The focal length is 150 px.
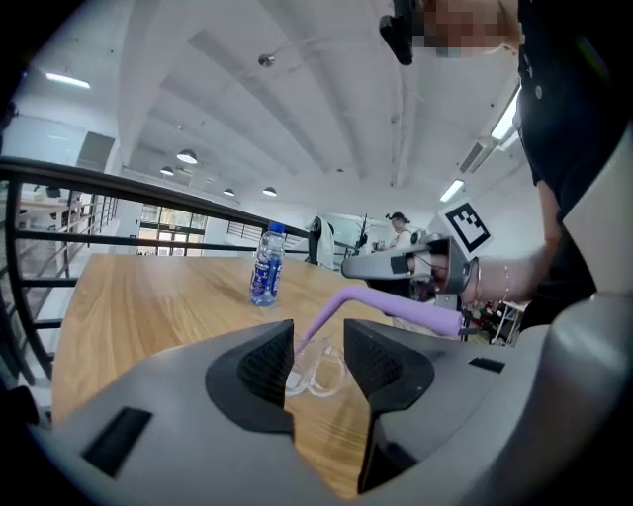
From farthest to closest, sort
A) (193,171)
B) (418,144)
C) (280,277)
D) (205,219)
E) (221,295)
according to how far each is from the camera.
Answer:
(205,219) → (193,171) → (418,144) → (280,277) → (221,295)

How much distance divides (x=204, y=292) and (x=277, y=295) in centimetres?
21.2

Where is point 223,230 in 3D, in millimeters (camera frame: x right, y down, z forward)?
(-4609, -951, 6578)

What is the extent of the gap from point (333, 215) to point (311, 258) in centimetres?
455.4

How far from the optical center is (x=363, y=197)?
5056 mm

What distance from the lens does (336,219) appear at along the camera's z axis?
5498 millimetres

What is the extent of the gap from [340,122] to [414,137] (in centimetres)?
167.8

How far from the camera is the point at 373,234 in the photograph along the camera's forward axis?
5.178 m

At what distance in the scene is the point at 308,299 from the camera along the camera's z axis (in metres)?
0.469

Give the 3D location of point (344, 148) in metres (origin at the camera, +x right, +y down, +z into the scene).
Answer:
(0.794, -2.957, 3.824)

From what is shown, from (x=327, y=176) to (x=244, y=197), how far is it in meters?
4.174

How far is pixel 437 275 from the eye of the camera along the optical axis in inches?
5.73

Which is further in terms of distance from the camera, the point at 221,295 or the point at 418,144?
the point at 418,144

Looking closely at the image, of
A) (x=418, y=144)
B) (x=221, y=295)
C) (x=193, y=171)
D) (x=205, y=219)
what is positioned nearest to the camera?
(x=221, y=295)

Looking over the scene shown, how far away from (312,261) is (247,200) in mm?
6833

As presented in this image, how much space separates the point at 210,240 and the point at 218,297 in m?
8.154

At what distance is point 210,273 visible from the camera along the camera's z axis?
0.460 m

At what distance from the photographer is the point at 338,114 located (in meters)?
2.518

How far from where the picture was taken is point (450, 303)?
0.132 metres

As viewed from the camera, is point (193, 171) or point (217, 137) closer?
point (217, 137)

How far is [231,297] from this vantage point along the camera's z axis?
0.350m

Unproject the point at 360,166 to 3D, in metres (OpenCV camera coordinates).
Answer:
(1.417, -2.757, 4.440)

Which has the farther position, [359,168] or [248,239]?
[248,239]
